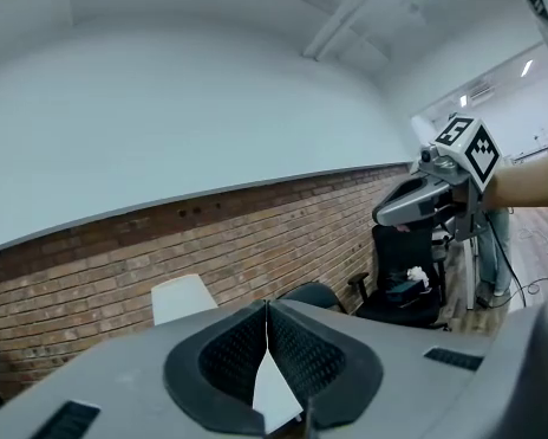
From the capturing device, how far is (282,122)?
1.121 metres

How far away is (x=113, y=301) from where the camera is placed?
58.7cm

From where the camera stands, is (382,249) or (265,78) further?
(382,249)

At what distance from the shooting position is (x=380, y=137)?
76.69 inches

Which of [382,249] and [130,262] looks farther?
[382,249]

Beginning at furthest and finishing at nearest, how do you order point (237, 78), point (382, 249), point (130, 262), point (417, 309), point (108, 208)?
1. point (382, 249)
2. point (237, 78)
3. point (417, 309)
4. point (130, 262)
5. point (108, 208)

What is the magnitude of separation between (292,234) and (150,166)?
87.6cm

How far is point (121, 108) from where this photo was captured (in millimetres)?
613

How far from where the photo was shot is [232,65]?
101.6 cm

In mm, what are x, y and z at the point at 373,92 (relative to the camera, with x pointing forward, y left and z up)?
(2390, -1691, 2078)

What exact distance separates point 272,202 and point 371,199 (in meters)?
1.208

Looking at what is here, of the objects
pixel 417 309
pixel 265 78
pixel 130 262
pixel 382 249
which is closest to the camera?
pixel 130 262

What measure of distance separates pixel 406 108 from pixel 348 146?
230.7 centimetres

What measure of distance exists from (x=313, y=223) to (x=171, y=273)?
93.9 cm

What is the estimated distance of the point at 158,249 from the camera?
0.742m

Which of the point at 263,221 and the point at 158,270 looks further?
the point at 263,221

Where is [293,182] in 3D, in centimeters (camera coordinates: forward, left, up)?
(123.4, -13.8, 25.7)

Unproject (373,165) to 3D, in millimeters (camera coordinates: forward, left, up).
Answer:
(1665, -1025, 548)

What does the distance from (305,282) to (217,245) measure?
0.601m

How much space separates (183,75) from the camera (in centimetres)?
81.5

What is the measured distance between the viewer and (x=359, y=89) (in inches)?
81.53

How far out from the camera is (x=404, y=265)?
125.4cm

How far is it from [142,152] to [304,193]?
102.1cm
